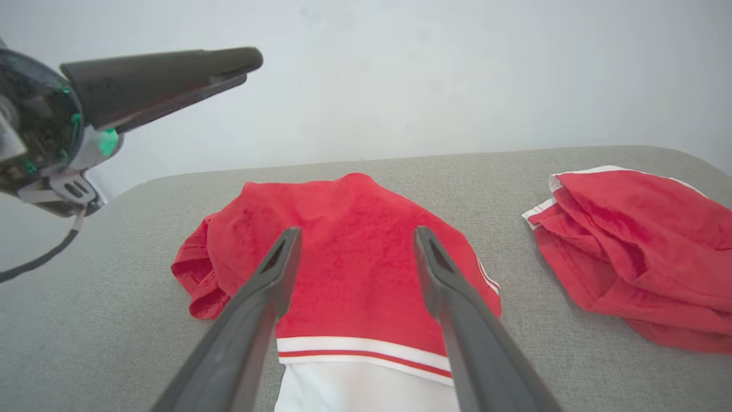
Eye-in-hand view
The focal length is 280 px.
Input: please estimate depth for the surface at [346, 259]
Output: Approximately 217 millimetres
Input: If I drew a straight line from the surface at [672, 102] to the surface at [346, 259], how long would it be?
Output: Approximately 643 millimetres
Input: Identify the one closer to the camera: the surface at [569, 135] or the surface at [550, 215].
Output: The surface at [550, 215]
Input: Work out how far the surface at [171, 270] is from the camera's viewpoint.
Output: Approximately 278 millimetres
